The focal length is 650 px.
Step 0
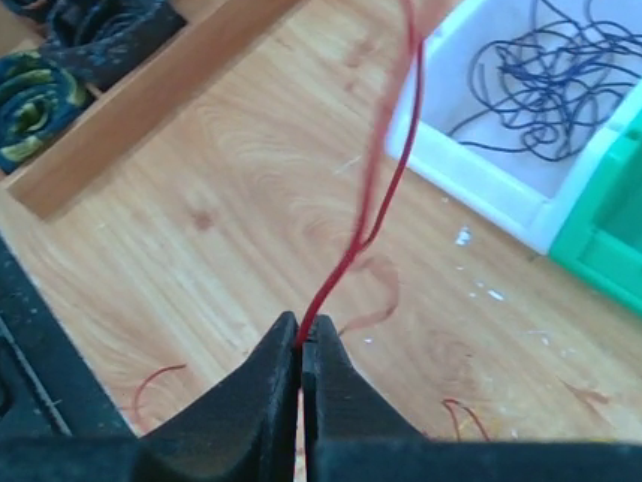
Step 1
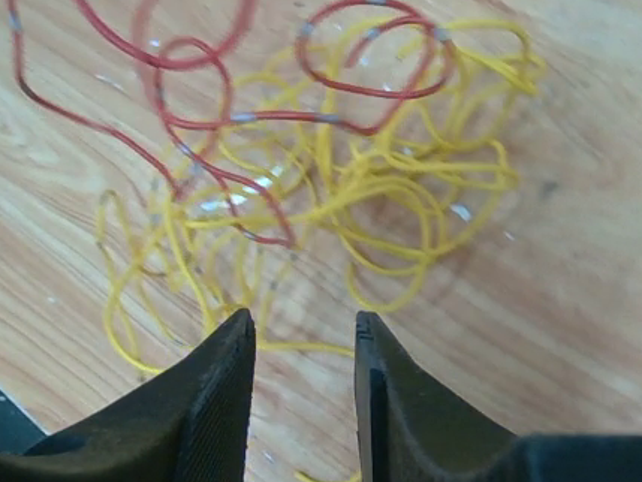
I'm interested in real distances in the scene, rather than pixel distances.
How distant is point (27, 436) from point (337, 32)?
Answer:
I get 0.184 m.
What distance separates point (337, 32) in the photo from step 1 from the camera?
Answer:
Point (337, 32) in the photo from step 1 sits about 0.217 m away.
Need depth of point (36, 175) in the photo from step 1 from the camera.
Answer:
It's 0.251 m away.
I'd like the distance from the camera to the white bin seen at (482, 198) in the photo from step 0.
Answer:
0.364 m from the camera.
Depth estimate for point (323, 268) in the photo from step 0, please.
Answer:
Close to 0.404 m.
